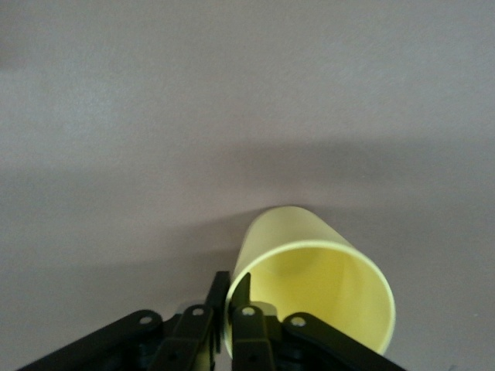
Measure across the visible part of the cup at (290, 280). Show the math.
Actual size ≈ 7.1 cm
Edge pixels: (232, 281), (385, 279)
Size in pixels = sqrt((385 - 232)^2 + (281 - 279)^2) = 153 px
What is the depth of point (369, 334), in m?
0.149
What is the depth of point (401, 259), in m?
0.221
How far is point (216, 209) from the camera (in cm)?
20.0
